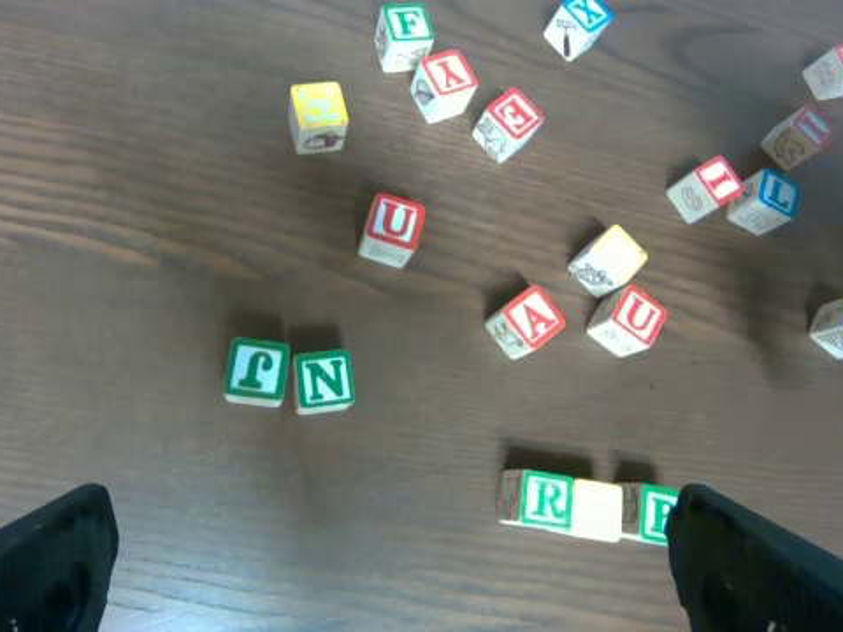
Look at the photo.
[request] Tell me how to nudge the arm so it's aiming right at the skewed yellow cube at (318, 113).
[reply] You'd go 0.041 m left and 0.031 m up.
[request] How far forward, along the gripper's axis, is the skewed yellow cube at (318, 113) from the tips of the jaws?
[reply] Something like 0.289 m.
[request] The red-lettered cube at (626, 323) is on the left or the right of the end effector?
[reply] From what I can see, right.
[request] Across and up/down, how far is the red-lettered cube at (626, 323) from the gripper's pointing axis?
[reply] Go 0.145 m right and 0.083 m down.
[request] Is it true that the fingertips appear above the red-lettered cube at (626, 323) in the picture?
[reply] No.
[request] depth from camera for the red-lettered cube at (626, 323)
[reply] Approximately 0.345 m.
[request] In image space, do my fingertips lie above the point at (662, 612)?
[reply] Yes.
